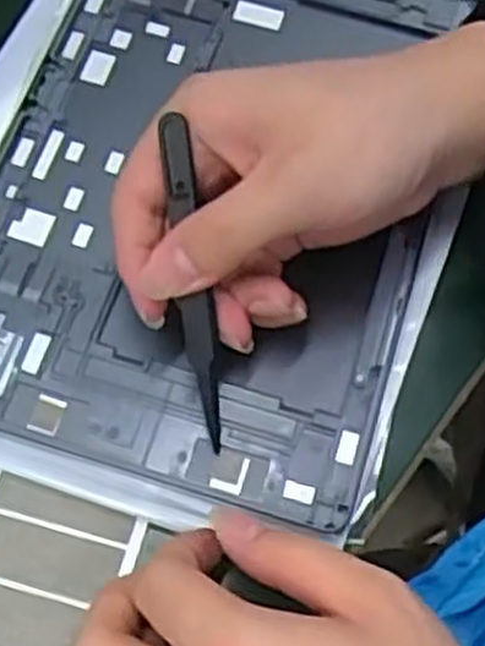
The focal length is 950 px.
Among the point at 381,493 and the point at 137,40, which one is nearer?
the point at 381,493

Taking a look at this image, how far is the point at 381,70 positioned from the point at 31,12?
0.579 feet

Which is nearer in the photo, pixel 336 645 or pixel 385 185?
pixel 336 645

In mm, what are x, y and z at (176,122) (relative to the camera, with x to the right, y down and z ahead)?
(-21, -64, 305)

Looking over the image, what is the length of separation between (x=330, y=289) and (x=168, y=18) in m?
0.146

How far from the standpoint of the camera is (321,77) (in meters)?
0.302

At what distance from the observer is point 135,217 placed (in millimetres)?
312

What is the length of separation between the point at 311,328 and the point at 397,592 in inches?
4.49

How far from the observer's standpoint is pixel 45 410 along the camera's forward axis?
1.093ft

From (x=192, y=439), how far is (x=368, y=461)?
0.061 m

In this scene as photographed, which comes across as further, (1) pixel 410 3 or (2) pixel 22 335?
(1) pixel 410 3

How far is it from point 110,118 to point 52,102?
0.96 inches

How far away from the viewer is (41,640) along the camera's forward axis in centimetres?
30.4

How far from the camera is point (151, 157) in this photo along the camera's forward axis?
1.003 feet

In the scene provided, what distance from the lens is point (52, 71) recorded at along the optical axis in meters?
0.390

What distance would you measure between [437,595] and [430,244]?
165mm

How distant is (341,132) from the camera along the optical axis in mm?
293

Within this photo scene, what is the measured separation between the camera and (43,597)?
1.019 ft

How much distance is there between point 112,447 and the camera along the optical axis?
0.327 m

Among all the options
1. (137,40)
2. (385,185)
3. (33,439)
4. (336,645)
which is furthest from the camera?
(137,40)

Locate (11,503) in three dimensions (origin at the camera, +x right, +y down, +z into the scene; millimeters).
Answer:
(-78, 61, 322)

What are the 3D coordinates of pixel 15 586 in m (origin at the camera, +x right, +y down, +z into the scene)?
(-0.075, 0.087, 0.312)

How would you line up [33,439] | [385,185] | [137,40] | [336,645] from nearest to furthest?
[336,645] < [385,185] < [33,439] < [137,40]
